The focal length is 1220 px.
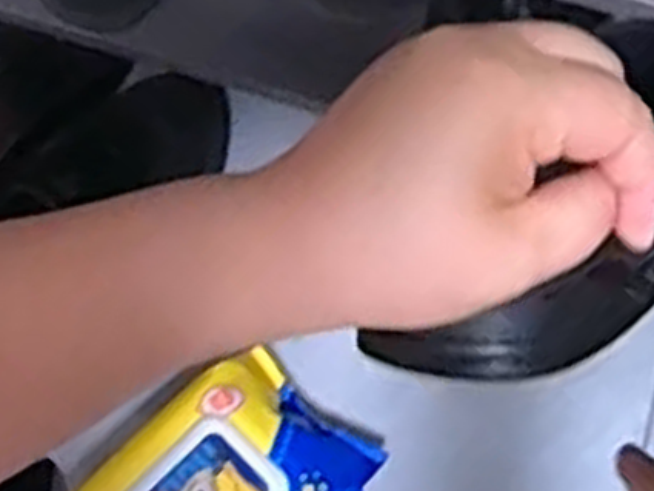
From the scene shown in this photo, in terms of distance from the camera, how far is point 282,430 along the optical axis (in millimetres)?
738

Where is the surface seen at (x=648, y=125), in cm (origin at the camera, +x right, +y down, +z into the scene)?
(8.4, -3.2, 32.1)

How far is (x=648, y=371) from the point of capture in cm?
81.8

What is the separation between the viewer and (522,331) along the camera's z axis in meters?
0.349

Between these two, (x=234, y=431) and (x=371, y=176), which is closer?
(x=371, y=176)

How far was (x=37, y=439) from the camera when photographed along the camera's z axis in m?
0.352

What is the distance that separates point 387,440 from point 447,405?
46 millimetres

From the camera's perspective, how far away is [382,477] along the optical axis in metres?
0.799

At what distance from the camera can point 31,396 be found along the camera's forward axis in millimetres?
336

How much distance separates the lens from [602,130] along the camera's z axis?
1.033 ft

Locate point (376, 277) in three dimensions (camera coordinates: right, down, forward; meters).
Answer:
(0.013, 0.008, 0.323)

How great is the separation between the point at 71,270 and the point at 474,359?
0.116 meters

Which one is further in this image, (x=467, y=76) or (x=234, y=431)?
(x=234, y=431)

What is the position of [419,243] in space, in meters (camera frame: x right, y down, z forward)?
(0.024, 0.000, 0.319)

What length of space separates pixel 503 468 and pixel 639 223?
47.1 cm

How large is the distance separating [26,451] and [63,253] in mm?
66

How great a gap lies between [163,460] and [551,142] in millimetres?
469

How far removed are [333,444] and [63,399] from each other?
430 millimetres

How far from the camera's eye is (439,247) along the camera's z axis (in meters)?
0.319

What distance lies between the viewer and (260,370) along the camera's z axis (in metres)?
0.772
